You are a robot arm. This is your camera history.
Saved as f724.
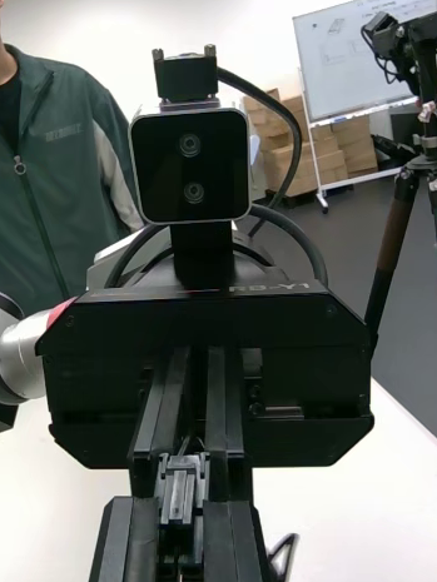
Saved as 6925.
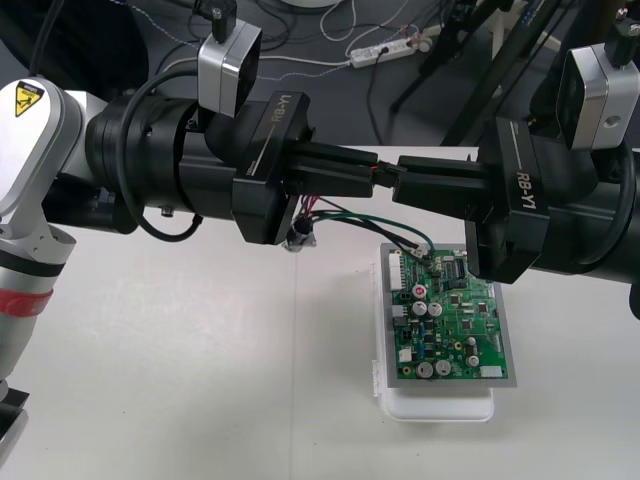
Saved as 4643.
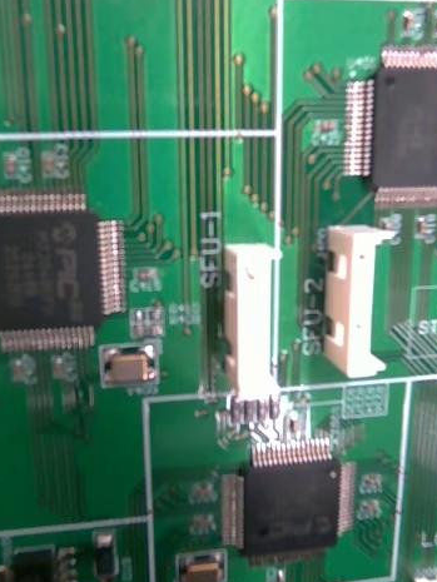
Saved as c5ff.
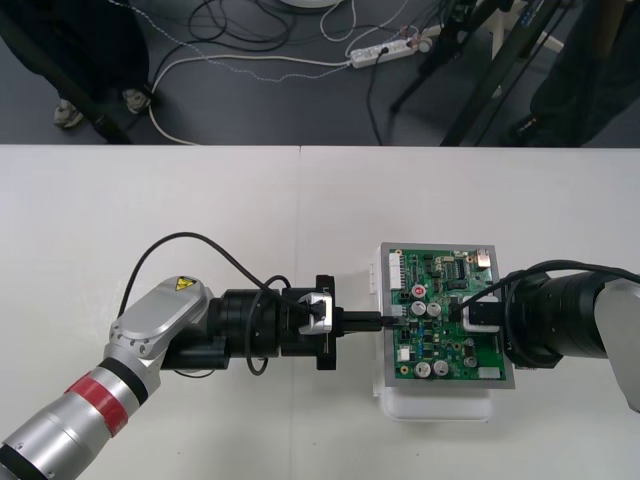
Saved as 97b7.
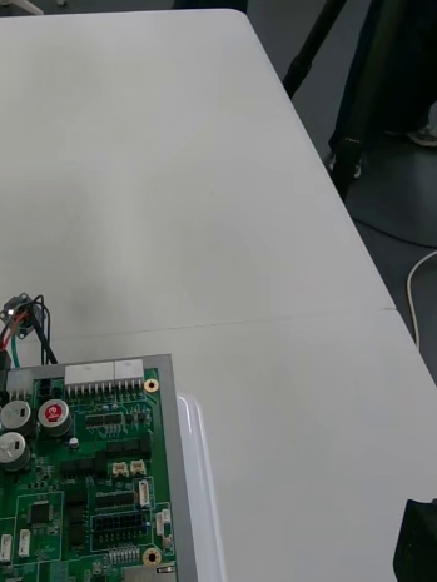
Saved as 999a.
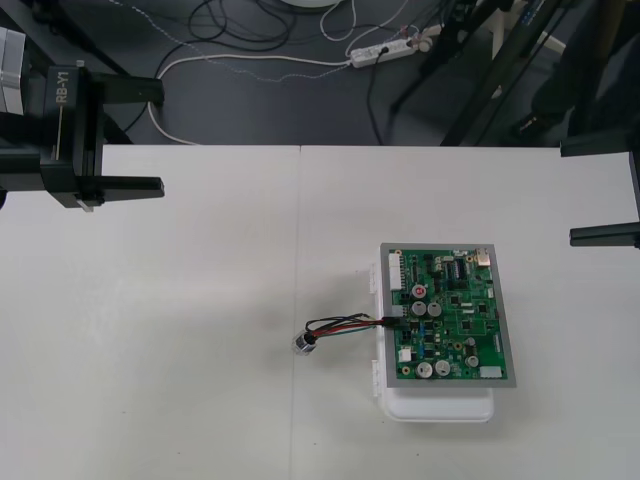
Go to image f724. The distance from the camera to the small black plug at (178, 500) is 0.1m.
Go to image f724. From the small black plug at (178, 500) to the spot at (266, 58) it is 5.0m.
